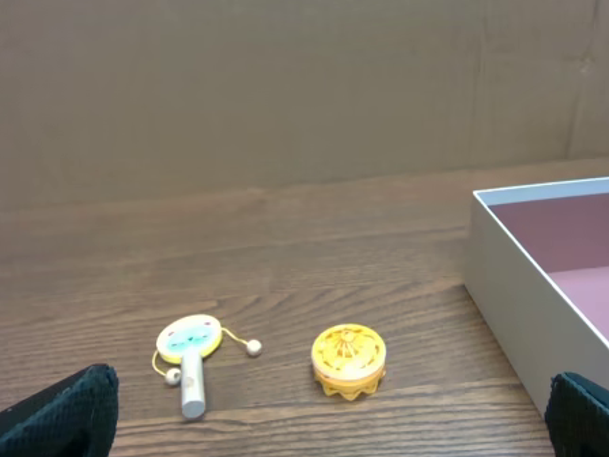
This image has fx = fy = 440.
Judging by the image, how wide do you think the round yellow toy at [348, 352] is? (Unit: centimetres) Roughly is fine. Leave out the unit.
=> 5
